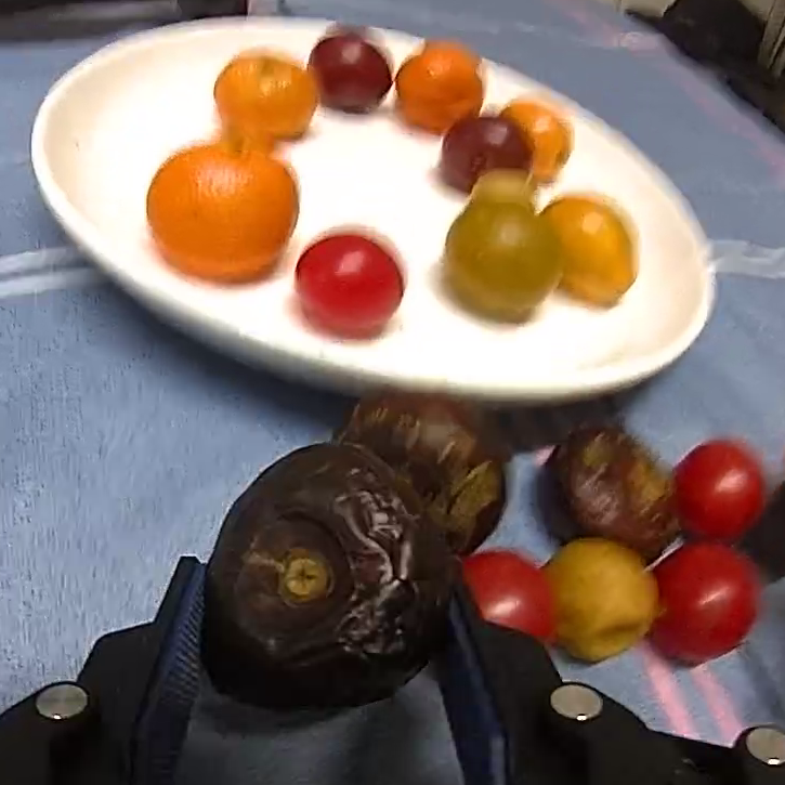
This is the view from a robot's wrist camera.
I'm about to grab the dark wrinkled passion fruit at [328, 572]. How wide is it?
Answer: 1.6 in
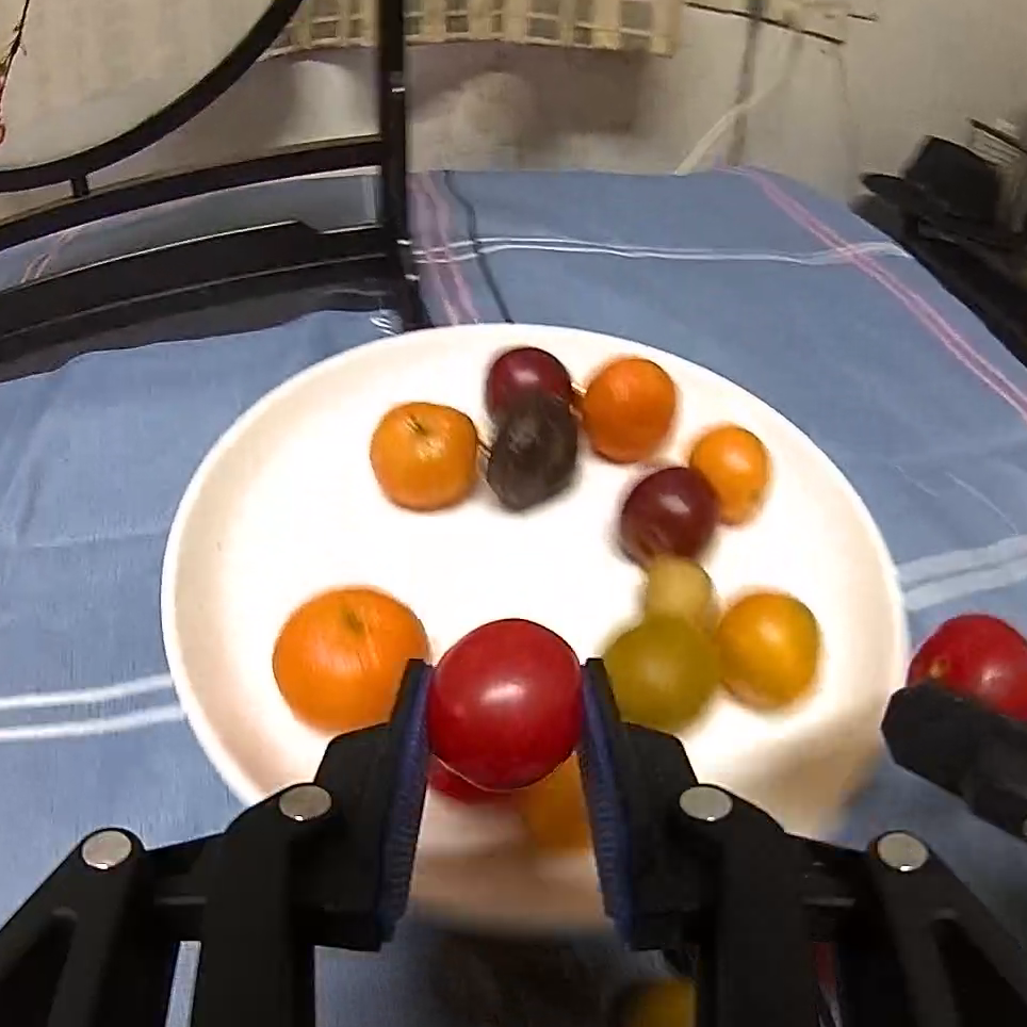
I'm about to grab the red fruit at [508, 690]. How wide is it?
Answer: 1.0 in
